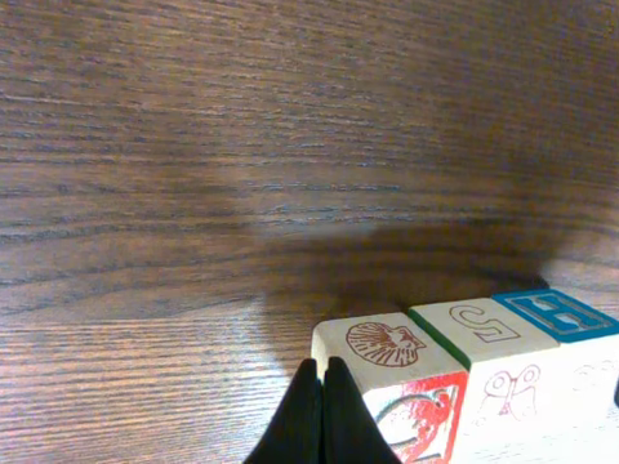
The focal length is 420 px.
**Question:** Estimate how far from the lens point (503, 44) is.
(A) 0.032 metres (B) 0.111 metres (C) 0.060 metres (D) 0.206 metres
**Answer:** B

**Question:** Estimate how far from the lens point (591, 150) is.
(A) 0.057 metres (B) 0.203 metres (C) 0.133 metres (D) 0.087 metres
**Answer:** C

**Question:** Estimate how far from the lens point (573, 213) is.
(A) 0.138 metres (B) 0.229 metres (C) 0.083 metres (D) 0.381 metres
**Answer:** A

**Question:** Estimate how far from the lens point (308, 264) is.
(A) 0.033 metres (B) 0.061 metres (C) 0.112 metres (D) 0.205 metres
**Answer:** C

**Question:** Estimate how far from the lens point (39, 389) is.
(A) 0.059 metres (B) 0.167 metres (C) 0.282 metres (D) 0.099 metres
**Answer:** D

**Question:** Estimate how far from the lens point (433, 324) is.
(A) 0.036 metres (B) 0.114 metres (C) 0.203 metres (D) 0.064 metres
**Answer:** B

